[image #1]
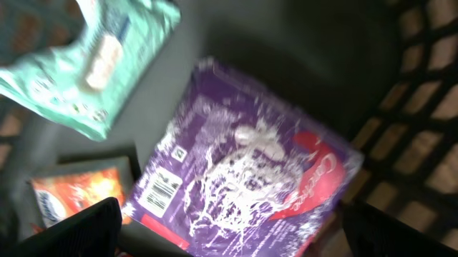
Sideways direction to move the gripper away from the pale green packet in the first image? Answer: Right
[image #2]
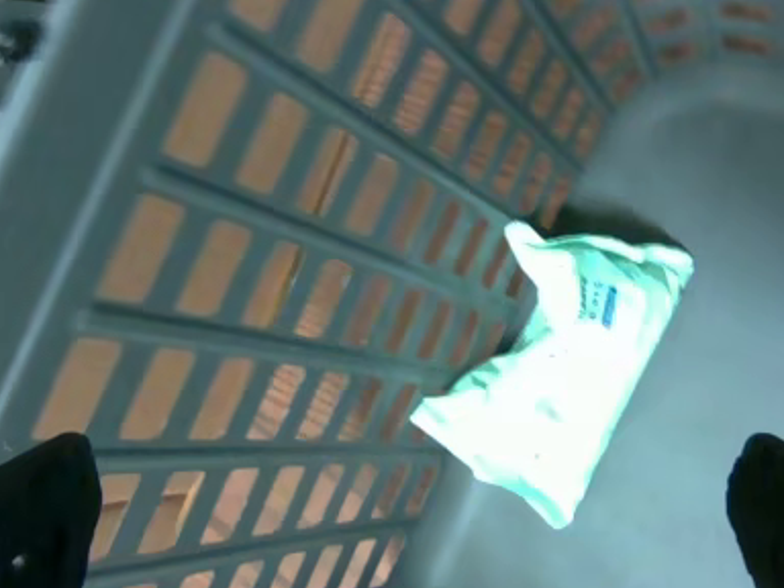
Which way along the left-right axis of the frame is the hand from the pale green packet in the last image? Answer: Left
